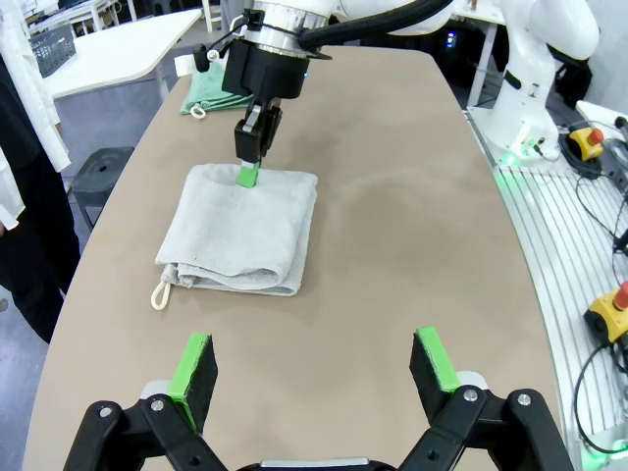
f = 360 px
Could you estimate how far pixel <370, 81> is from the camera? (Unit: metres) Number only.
0.674
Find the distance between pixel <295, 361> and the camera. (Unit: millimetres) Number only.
342
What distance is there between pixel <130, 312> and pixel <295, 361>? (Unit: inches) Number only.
8.0
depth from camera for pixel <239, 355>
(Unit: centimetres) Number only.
34.6
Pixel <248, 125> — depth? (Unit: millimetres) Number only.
361
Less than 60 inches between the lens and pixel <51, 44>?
yes
